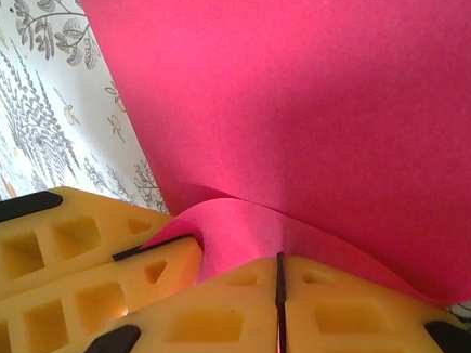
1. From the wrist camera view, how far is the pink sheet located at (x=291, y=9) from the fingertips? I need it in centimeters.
5.9 cm away.
